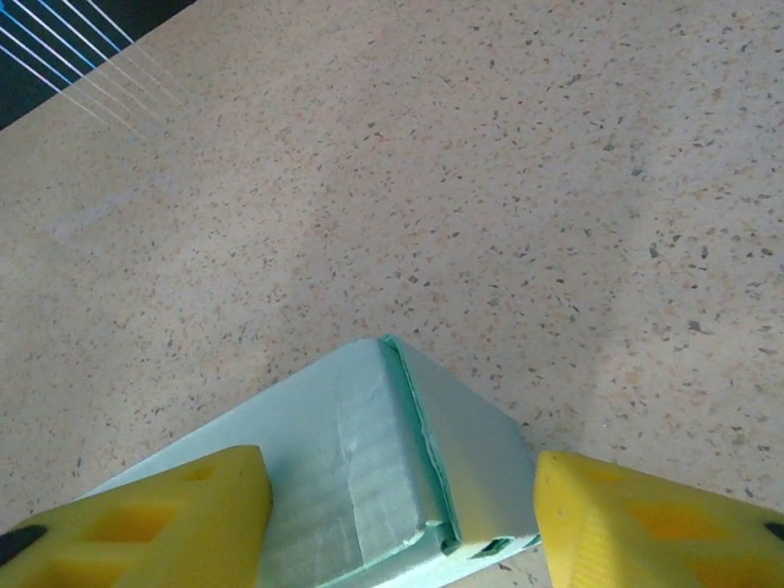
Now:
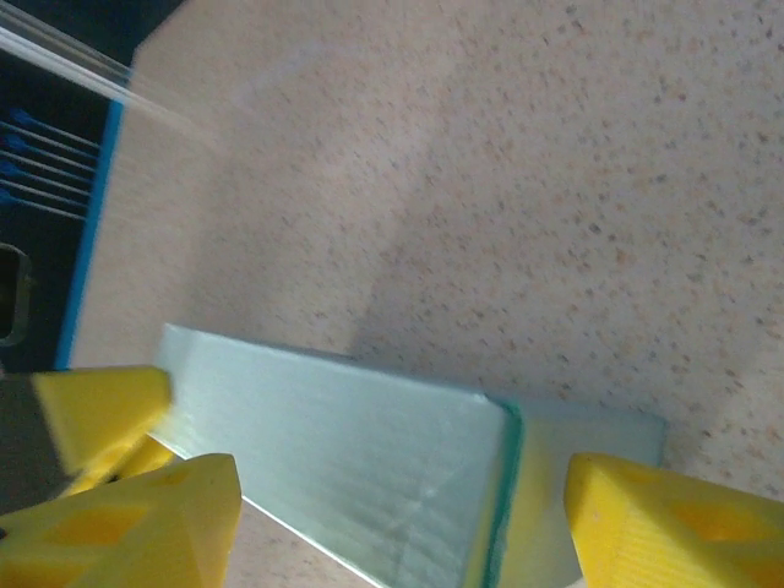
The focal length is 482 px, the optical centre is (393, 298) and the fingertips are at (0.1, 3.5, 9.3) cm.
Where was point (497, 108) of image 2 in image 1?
[322, 198]
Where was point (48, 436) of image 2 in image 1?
out of view
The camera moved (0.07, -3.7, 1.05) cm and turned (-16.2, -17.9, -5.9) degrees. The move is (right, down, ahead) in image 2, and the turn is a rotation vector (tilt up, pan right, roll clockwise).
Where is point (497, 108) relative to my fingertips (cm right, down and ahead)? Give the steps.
In image 1: (322, 198)
Lens distortion: small
Without the rotation = (322, 198) rotated by (16.2, 17.9, 5.9) degrees = (495, 41)
Disparity in y = 41 - 108 = -67 px
Pixels from centre = 41 - 298 = -257 px
Depth = (focal length * move down - pixels from centre * move ahead) / disparity = (482 * (-3.7) - (-257) * 1.05) / (-67) = (-1783.4 - (-269.85)) / (-67) = -1513.55 / (-67) = 22.6 cm
Right of the camera = (x - centre x) * depth / focal length = (497 - 393) * 22.6 / 482 = 4.9 cm
Down from the camera = (y - centre y) * depth / focal length = (108 - 298) * 22.6 / 482 = -8.9 cm
Offset = (right, down, depth) - fingertips = (4.9, -8.9, 22.6) - (0.1, 3.5, 9.3) = (4.8, -12.4, 13.3) cm
Between the fingers? no
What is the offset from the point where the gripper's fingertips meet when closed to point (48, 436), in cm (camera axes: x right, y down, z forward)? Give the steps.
In image 1: out of view, so can't triangulate
Estimated depth ~ 14.7 cm
Right of the camera ~ -10.7 cm
Down from the camera ~ 4.3 cm
Offset = (right, down, depth) - fingertips = (-10.7, 4.3, 14.7) - (0.1, 3.5, 9.3) = (-10.8, 0.8, 5.4) cm
Between the fingers? no
